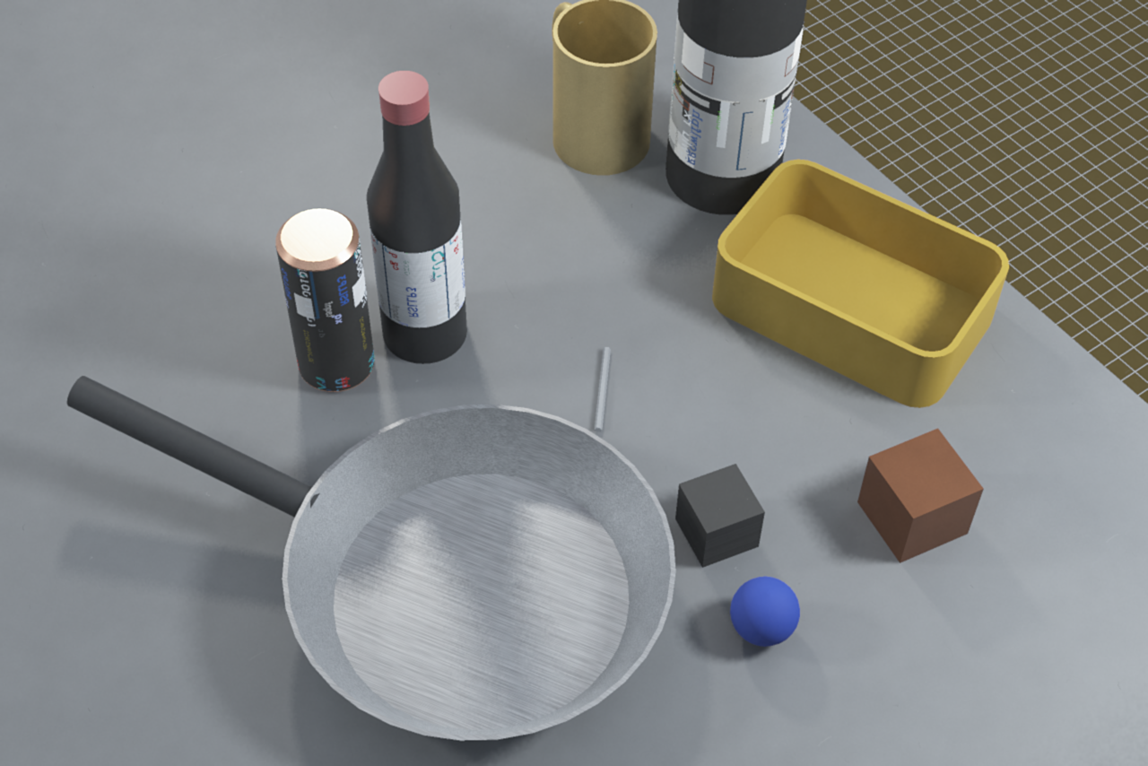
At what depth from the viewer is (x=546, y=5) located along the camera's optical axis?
4.736 ft

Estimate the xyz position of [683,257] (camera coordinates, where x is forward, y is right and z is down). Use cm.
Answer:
(127.3, 8.1, -9.2)

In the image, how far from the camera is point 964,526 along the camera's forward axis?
1.116 m

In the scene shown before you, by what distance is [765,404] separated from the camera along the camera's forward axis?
1.191 metres

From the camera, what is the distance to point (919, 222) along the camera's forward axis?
1.230 meters

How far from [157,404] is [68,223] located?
19.1 cm

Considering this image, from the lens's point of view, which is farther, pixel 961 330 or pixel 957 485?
pixel 961 330

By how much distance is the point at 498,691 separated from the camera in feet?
3.445

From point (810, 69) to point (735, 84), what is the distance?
1372mm

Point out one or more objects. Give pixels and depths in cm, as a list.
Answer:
- block (919,495): 108.3 cm

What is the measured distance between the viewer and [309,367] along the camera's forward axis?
117.3 cm

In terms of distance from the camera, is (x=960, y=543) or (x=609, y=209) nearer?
(x=960, y=543)

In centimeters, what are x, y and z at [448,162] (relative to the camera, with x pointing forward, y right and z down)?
(133.0, -9.6, -16.9)

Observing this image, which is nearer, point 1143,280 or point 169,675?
point 169,675

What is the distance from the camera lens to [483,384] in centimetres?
119.9

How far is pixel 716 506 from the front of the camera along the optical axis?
3.577 ft

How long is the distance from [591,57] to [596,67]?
0.089 meters

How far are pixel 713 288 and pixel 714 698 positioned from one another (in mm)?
319
